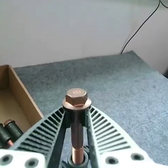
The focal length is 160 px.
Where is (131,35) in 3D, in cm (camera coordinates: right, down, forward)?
(15.5, -16.0, 53.0)

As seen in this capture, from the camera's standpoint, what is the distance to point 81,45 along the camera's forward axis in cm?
43.3

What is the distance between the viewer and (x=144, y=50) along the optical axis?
634 mm

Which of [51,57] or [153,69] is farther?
[153,69]

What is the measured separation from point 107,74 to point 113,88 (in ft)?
0.186

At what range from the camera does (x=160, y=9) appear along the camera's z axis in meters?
0.536

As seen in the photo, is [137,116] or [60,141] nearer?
[60,141]

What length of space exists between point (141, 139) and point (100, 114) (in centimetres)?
24.2

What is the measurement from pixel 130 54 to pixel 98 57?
5.87 inches

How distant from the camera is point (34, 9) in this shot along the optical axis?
0.309 metres

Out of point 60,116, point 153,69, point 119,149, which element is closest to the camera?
point 119,149

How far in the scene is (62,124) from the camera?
104 mm

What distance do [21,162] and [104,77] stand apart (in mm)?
371

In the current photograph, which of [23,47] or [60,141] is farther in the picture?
[23,47]

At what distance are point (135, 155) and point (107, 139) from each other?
17mm

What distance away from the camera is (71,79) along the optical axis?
0.378 meters

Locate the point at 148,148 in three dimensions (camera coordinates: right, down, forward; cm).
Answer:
(11.9, 11.9, 30.3)

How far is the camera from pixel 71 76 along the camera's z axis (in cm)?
38.8

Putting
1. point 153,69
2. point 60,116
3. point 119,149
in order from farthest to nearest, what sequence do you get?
1. point 153,69
2. point 60,116
3. point 119,149

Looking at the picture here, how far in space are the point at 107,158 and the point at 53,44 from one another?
0.346 metres

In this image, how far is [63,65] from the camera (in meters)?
0.412

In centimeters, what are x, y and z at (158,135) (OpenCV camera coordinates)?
(15.2, 10.6, 33.1)

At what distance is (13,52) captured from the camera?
34.1 cm
